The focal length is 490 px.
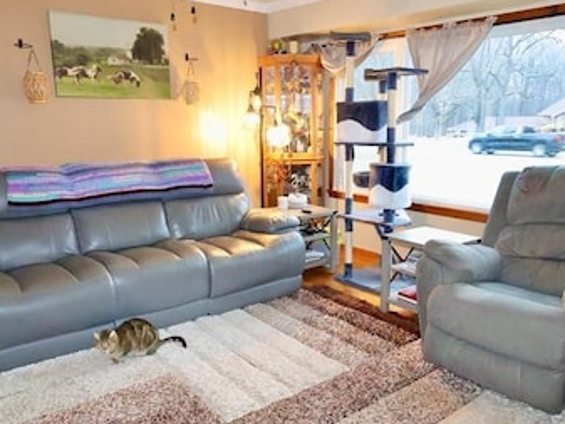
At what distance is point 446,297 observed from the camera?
2.37m

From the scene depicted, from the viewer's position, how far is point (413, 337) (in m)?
2.85

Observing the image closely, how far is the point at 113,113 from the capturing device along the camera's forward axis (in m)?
4.07

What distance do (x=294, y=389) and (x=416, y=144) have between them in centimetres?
264

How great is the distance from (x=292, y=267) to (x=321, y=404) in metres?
1.41

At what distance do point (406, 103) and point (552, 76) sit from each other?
1.28 meters

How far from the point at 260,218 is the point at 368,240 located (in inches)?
56.1

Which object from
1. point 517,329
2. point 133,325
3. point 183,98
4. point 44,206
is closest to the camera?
point 517,329

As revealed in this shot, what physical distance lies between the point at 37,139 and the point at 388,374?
307cm

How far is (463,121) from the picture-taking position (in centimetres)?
387

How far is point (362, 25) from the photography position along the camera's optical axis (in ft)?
13.3

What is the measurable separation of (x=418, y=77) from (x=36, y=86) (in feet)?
9.60

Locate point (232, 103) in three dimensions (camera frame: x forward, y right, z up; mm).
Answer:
(4715, -470, 1043)

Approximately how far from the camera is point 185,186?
3.76m

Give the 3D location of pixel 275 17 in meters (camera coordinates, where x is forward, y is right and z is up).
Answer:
(4.78, -0.05, 1.90)

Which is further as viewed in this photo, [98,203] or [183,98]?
[183,98]

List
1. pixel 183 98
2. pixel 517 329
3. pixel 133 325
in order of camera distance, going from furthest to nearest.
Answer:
pixel 183 98 > pixel 133 325 > pixel 517 329

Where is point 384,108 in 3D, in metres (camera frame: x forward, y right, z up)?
(3.44, 0.74, 0.74)

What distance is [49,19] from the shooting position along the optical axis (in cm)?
372

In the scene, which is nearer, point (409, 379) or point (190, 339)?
point (409, 379)

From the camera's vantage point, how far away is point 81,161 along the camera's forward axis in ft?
12.9

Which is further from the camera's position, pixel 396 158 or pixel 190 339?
pixel 396 158

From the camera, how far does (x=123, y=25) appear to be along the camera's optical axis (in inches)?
158
